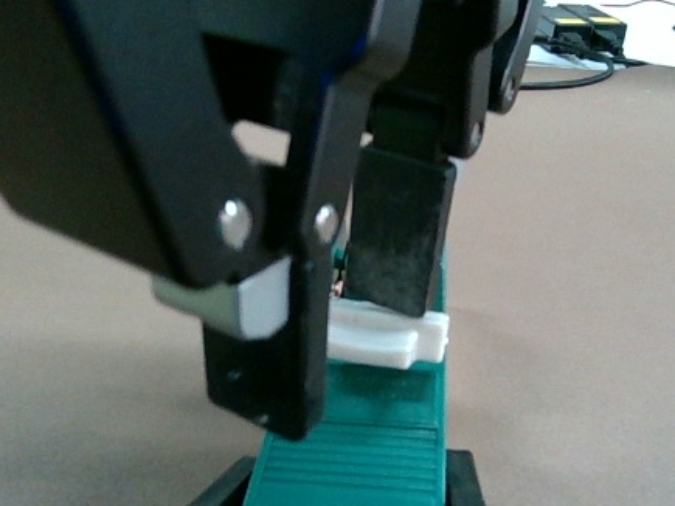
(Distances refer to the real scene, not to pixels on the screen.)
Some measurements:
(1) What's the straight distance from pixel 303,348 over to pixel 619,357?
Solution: They're about 14.9 centimetres apart.
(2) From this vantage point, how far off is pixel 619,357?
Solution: Somewhere near 20.1 centimetres.
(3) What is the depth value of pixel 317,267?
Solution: It's roughly 9.3 centimetres from the lens.
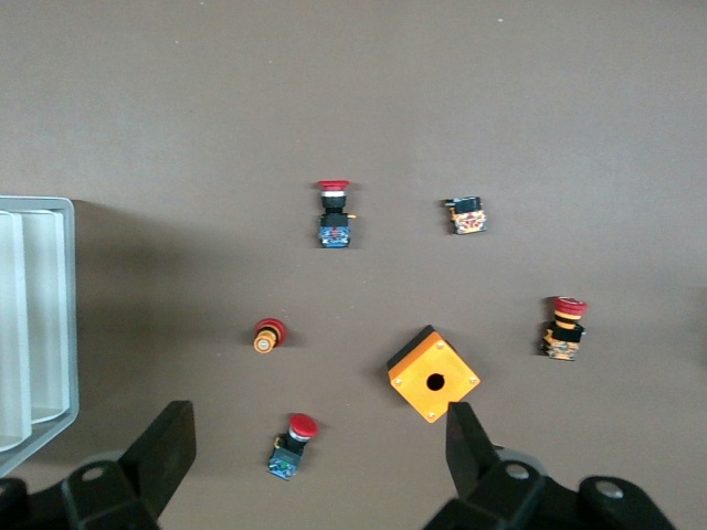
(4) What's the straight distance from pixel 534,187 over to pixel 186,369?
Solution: They're about 48.6 centimetres apart.
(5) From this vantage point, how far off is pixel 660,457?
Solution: Somewhere near 57.4 centimetres.
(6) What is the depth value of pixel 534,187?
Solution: It's roughly 51.4 centimetres from the lens.
